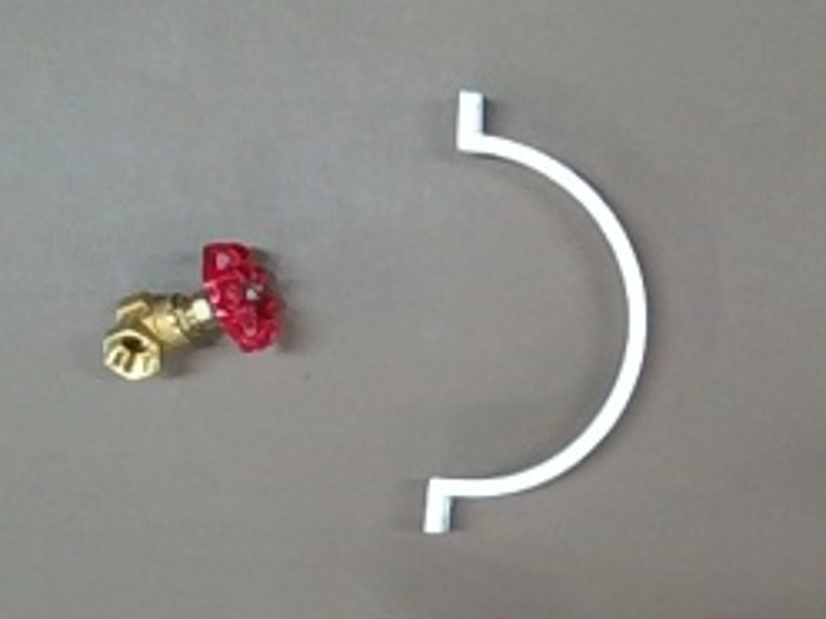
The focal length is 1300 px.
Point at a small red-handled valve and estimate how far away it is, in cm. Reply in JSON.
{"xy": [241, 307], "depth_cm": 56.5}
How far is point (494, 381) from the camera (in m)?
0.605
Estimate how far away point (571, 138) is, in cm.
58.5
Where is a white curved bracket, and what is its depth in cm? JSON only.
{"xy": [471, 141], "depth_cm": 56.7}
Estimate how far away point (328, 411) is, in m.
0.610
